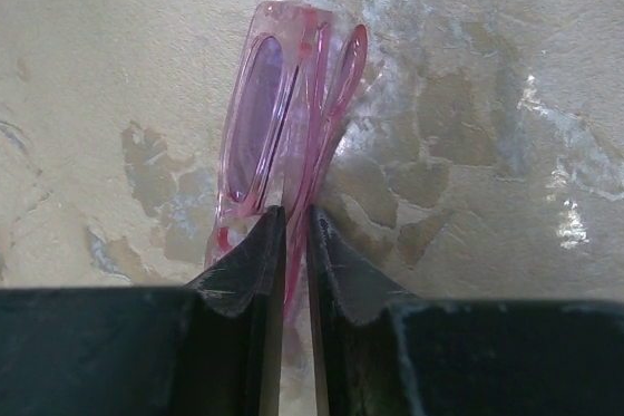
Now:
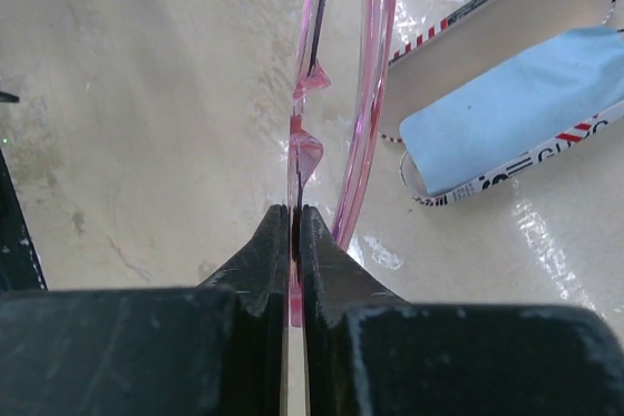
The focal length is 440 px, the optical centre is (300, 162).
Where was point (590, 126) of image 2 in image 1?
out of view
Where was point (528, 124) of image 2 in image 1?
out of view
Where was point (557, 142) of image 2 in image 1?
out of view
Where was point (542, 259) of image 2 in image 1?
out of view
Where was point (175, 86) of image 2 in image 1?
out of view
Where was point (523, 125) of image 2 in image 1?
out of view
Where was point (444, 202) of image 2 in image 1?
out of view
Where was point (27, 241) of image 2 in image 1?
out of view
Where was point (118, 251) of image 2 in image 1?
out of view
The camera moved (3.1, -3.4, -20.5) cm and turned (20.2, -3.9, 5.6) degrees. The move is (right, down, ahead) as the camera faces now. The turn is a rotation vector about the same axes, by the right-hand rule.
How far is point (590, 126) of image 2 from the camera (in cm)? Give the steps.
In image 1: out of view, so can't triangulate
Depth ≈ 22.9 cm
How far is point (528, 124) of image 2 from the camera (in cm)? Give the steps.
In image 1: out of view, so can't triangulate
Depth ≈ 26.6 cm
